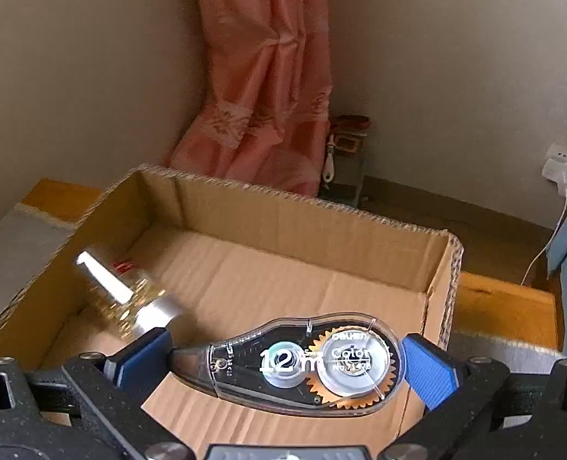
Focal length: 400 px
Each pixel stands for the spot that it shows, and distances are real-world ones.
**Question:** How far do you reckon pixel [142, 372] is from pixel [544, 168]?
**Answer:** approximately 1107 millimetres

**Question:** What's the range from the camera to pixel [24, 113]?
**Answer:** approximately 431 millimetres

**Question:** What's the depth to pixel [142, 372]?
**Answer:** approximately 109 millimetres

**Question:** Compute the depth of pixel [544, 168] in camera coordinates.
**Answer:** approximately 912 millimetres

